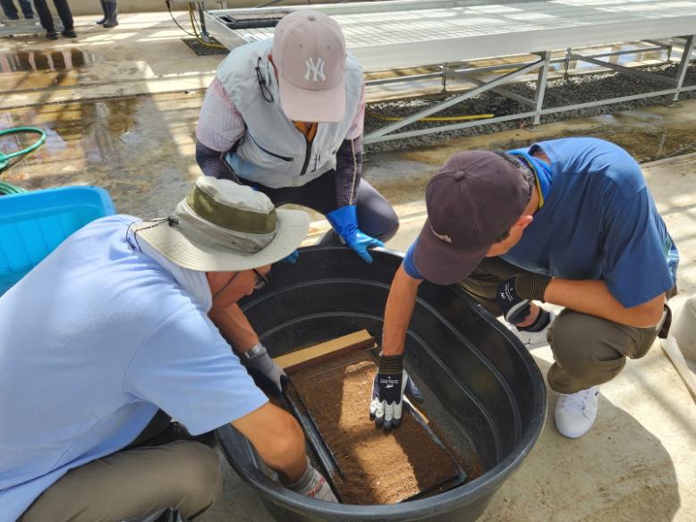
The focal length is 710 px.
**Question:** Estimate depth: the pink baseball cap near <309, 66>.
**Answer:** 5.1 feet.

**Question:** I need to know which is nearer the camera, the blue rubber glove near <352, 231> or the dark grey baseball cap near <467, 213>.
**Answer:** The dark grey baseball cap.

**Question:** Looking at this photo, what's the depth of the spot at pixel <574, 312>?
**Answer:** 5.2 feet.

**Question:** Measure the blue rubber glove near <352, 231> to the black and grey glove near <391, 391>, straight line.
**Answer:** 1.6 feet.

**Question:** How far away from the viewer does the beige bucket hat sit?
**Answer:** 4.0 feet.

**Question:** What depth would a depth sensor at the camera report for the wooden stick near <325, 350>?
**Answer:** 6.2 feet.

**Question:** What's the distance to the black and grey glove near <391, 391> from the camera position?
**Answer:** 5.4 feet.

**Question:** distance from camera to the spot at pixel <572, 449>?
**Answer:** 5.3 feet.

